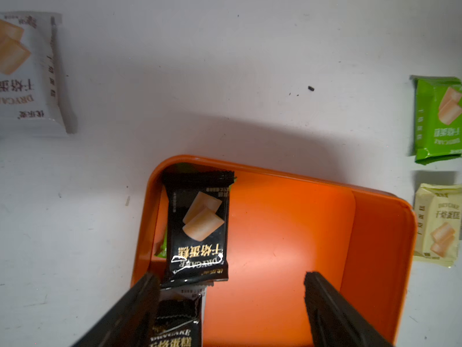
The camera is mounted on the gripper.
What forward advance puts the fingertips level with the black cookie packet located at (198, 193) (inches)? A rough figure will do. Along the gripper's pointing direction, the black cookie packet located at (198, 193) lies ahead of the fingertips by 2 in.
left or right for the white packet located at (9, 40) Compared with the jaws, the white packet located at (9, 40) is off to the left.
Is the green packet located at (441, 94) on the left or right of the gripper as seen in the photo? From the hand's current position, the green packet located at (441, 94) is to the right.
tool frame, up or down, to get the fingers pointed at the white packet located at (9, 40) In the gripper frame, the vertical direction toward the white packet located at (9, 40) is up.
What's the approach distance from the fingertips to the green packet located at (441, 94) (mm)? Along the tool axis, the green packet located at (441, 94) sits beyond the tool tip by 129 mm.
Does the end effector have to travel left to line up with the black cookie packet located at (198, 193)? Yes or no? Yes
